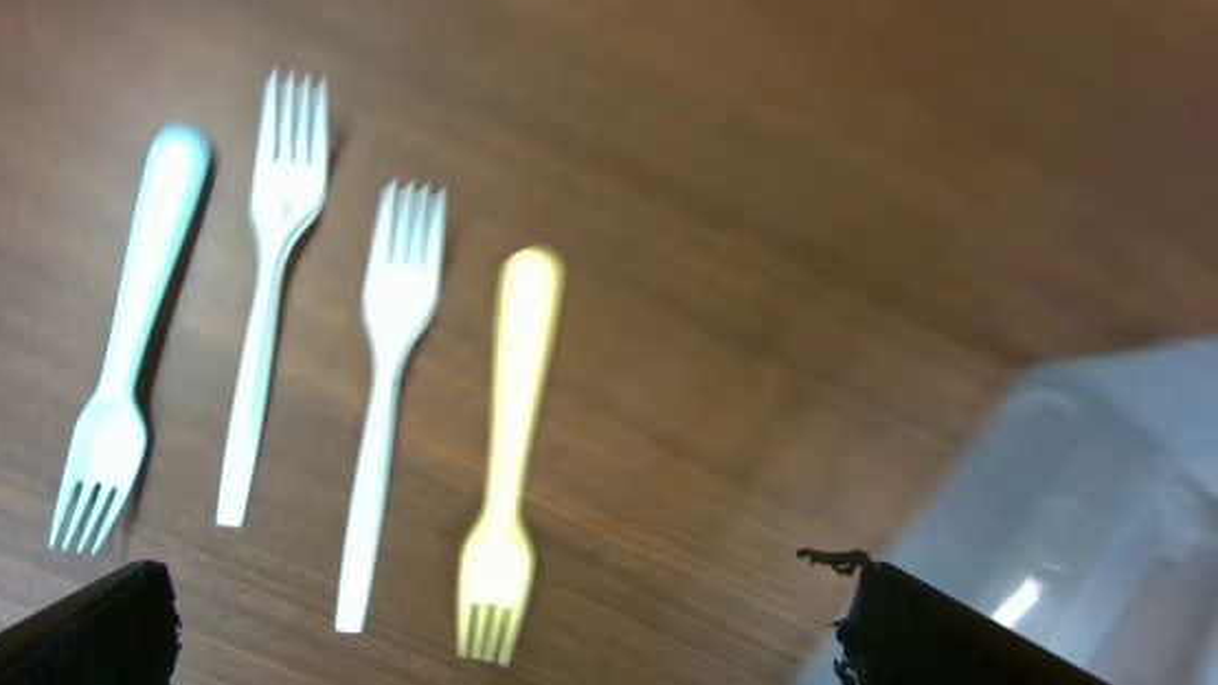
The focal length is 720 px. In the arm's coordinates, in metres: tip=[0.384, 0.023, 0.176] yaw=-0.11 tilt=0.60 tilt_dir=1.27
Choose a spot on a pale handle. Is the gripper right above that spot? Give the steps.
Pale handle: pixel (532, 273)
Spot straight below the gripper: (455, 492)
Gap right in the image ≈ 0.030 m
Gap up in the image ≈ 0.087 m
Image right, in the arm's axes = (cos(yaw), sin(yaw)) = (cos(-0.11), sin(-0.11)) = (0.994, -0.110)
Image up, in the arm's axes = (-sin(yaw), cos(yaw)) = (0.110, 0.994)
Move = gap right * image right + gap up * image up = 0.030 * (0.994, -0.110) + 0.087 * (0.110, 0.994) = (0.039, 0.083) m
Goal = tip + move = (0.384, 0.023) + (0.039, 0.083) = (0.423, 0.106) m
Length of the move = sqrt(0.039^2 + 0.083^2) = 0.092 m
Lined up (within 0.02 m)? 0.092 >= 0.02, so no
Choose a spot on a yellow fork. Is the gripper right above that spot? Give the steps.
Yellow fork: pixel (499, 552)
Spot straight below the gripper: (455, 492)
Gap right in the image ≈ 0.018 m
Gap up in the image ≈ -0.022 m
Image right, in the arm's axes = (cos(yaw), sin(yaw)) = (cos(-0.11), sin(-0.11)) = (0.994, -0.110)
Image up, in the arm's axes = (-sin(yaw), cos(yaw)) = (0.110, 0.994)
Move = gap right * image right + gap up * image up = 0.018 * (0.994, -0.110) + (-0.022) * (0.110, 0.994) = (0.015, -0.024) m
Goal = tip + move = (0.384, 0.023) + (0.015, -0.024) = (0.399, -0.001) m
Length of the move = sqrt(0.015^2 + (-0.024)^2) = 0.028 m
Lined up (within 0.02 m)? 0.028 >= 0.02, so no
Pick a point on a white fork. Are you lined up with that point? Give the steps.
White fork: pixel (411, 225)
Spot straight below the gripper: (455, 492)
Gap right in the image ≈ -0.019 m
Gap up in the image ≈ 0.106 m
Image right, in the arm's axes = (cos(yaw), sin(yaw)) = (cos(-0.11), sin(-0.11)) = (0.994, -0.110)
Image up, in the arm's axes = (-sin(yaw), cos(yaw)) = (0.110, 0.994)
Move = gap right * image right + gap up * image up = -0.019 * (0.994, -0.110) + 0.106 * (0.110, 0.994) = (-0.007, 0.107) m
Goal = tip + move = (0.384, 0.023) + (-0.007, 0.107) = (0.377, 0.130) m
Length of the move = sqrt((-0.007)^2 + 0.107^2) = 0.107 m
Lined up (within 0.02 m)? 0.107 >= 0.02, so no
